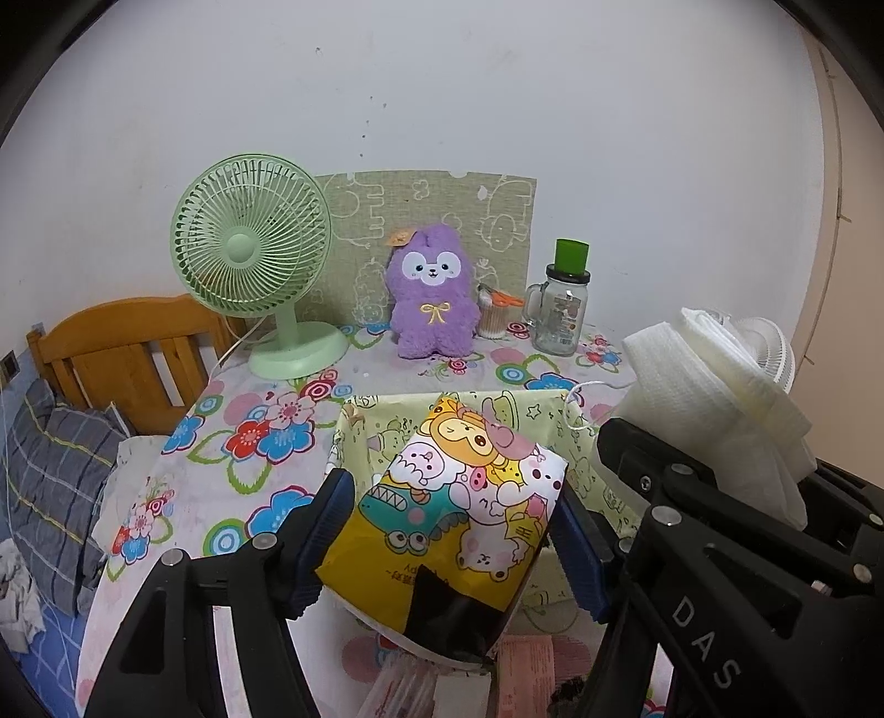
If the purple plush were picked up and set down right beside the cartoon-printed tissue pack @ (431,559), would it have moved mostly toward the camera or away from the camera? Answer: Toward the camera
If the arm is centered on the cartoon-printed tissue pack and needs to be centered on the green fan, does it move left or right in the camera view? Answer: Left
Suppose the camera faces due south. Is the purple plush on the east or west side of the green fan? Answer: West
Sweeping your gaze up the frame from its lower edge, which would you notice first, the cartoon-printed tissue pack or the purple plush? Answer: The cartoon-printed tissue pack
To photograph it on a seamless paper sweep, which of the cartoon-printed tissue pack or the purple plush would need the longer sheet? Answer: The purple plush
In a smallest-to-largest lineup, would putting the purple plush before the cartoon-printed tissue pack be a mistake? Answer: Yes
